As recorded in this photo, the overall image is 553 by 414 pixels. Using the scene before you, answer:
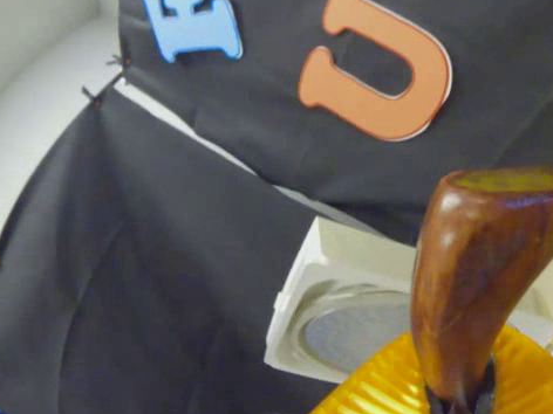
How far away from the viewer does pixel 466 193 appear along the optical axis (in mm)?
66

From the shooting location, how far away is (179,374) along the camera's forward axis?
1.17 metres

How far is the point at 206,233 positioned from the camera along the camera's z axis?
915 mm

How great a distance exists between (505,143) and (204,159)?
2.176ft

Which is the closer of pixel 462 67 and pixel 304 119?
pixel 462 67

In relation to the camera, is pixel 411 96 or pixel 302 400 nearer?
pixel 411 96

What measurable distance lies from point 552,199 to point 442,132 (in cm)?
61.9

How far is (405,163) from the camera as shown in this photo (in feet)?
2.30

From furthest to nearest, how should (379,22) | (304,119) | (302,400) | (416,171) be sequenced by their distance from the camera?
(302,400) → (304,119) → (416,171) → (379,22)

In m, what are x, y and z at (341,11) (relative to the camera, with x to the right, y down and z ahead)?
(0.082, -0.386, 0.581)

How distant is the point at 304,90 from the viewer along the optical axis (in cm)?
74.2

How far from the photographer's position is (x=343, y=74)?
0.66 metres

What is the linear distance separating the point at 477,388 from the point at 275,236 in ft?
2.54

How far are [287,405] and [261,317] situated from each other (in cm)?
39.4

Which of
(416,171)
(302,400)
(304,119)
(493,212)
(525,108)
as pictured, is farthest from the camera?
(302,400)

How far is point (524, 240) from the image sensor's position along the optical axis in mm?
61

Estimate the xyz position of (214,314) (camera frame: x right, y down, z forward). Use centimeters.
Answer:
(-19.5, 32.5, 101.1)

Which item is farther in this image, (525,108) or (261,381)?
(261,381)

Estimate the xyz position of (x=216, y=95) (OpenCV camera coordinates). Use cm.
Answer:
(-16.9, -29.6, 90.1)

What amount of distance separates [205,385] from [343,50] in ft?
3.92

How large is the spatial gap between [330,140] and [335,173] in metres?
0.09

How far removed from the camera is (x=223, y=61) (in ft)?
2.69

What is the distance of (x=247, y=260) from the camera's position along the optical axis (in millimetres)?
889
